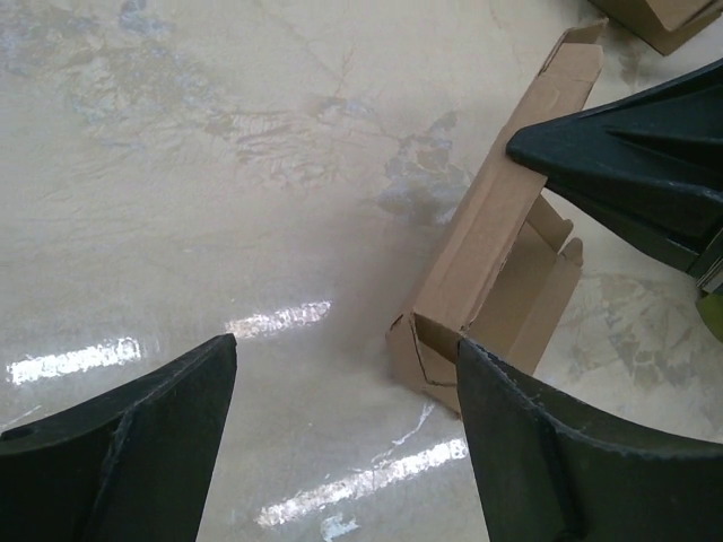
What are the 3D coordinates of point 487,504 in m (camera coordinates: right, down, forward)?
(0.030, 0.059, 0.112)

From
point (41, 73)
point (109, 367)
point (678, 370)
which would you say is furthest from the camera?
point (678, 370)

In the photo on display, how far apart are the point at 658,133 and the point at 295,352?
0.213 meters

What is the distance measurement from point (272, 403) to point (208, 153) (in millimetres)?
166

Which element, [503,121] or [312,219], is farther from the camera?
[503,121]

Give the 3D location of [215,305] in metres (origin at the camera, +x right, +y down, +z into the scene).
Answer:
(-0.092, 0.019, 0.265)

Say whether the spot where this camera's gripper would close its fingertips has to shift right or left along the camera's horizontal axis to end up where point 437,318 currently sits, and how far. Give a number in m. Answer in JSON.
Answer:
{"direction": "right", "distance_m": 0.033}

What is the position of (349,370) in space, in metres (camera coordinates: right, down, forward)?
(-0.012, 0.061, 0.281)

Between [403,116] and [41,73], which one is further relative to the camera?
[403,116]

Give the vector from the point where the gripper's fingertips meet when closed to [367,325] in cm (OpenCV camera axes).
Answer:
(0.7, 0.9, 14.4)

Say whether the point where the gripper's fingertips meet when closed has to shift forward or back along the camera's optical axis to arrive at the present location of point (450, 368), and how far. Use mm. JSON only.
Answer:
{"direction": "forward", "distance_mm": 31}

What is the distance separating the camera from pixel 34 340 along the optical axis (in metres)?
0.230

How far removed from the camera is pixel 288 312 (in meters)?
0.278

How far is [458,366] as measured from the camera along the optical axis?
144 millimetres

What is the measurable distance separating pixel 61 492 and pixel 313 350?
215mm

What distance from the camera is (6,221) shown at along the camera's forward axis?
0.790 ft

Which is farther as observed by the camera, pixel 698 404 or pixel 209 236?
pixel 698 404

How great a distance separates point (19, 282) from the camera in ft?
0.771

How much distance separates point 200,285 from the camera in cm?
26.5

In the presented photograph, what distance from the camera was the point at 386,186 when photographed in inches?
12.82

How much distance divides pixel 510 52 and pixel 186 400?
0.422 meters

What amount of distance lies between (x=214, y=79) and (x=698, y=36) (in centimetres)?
56.5

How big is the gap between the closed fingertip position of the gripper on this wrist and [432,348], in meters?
0.045

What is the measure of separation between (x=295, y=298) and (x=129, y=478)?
7.95 inches

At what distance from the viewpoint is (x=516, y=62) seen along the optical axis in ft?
1.336

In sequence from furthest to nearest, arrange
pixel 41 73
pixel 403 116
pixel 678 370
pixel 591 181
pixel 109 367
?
pixel 678 370 → pixel 403 116 → pixel 41 73 → pixel 109 367 → pixel 591 181

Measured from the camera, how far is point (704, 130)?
14.5 cm
